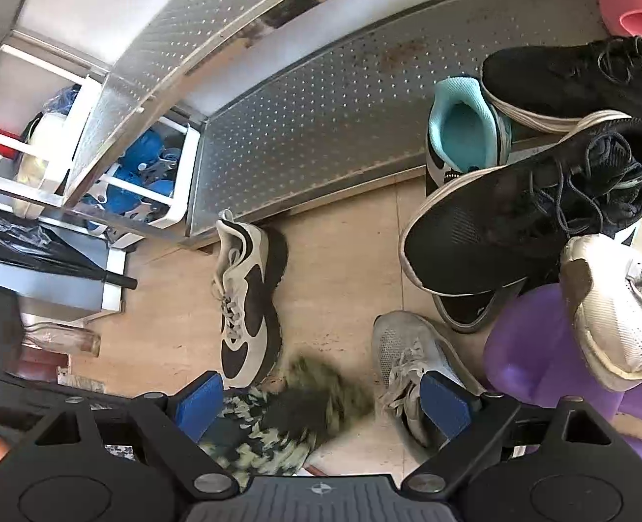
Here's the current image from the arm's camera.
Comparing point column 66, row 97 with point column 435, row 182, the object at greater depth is point column 66, row 97.
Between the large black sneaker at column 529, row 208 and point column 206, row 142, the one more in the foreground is the large black sneaker at column 529, row 208.
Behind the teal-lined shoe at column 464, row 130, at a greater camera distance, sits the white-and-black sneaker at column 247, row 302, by 21.1 cm.
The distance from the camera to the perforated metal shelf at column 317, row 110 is 54.7 cm.
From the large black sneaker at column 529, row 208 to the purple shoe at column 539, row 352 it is 12.4 cm.
